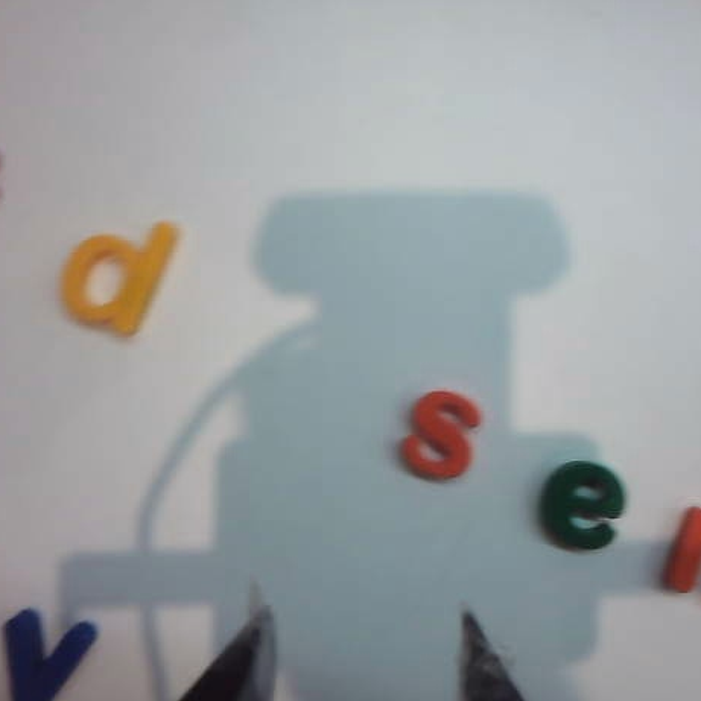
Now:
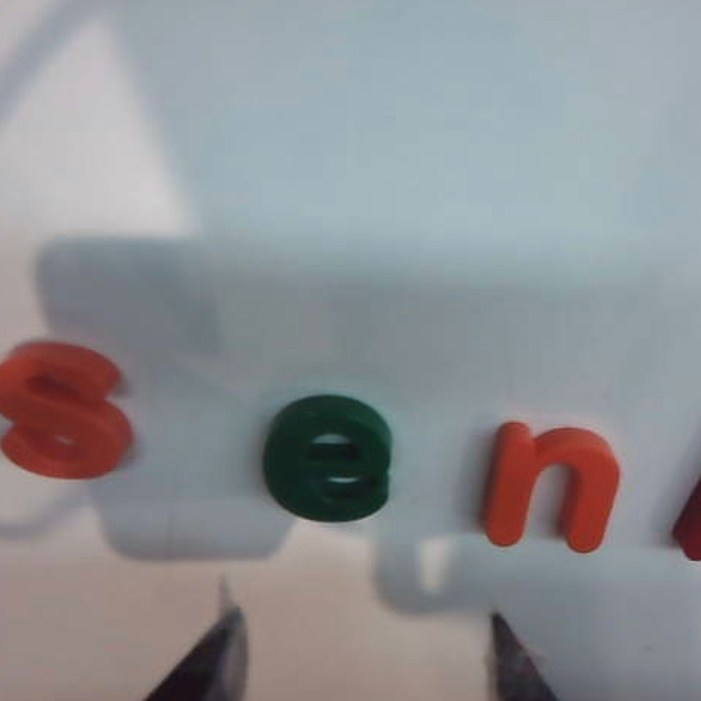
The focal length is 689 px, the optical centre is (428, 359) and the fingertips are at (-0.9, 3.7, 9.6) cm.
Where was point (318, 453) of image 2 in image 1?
[577, 500]
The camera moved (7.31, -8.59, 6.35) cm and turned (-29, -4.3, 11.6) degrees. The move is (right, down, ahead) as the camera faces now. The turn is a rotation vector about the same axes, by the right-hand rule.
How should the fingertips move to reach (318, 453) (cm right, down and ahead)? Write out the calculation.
In image 1: (577, 500)
Lens distortion: small
Without the rotation = (577, 500) rotated by (29, 4.3, -11.6) degrees = (630, 103)
Disparity in y = 103 - 453 = -350 px
Pixels from centre = 103 - 359 = -256 px
Depth = (focal length × move down - pixels from centre × move ahead) / disparity = (689 × (-8.59) - (-256) × 6.35) / (-350) = (-5918.51 - (-1625.6)) / (-350) = -4292.91 / (-350) = 12.3 cm
Right of the camera = (x - centre x) × depth / focal length = (318 - 428) × 12.3 / 689 = -2.0 cm
Down from the camera = (y - centre y) × depth / focal length = (453 - 359) × 12.3 / 689 = 1.7 cm
From the fingertips = (right, down, depth) - fingertips = (-2.0, 1.7, 12.3) - (-0.9, 3.7, 9.6) = (-1.1, -2.0, 2.7) cm
Between the fingers? no
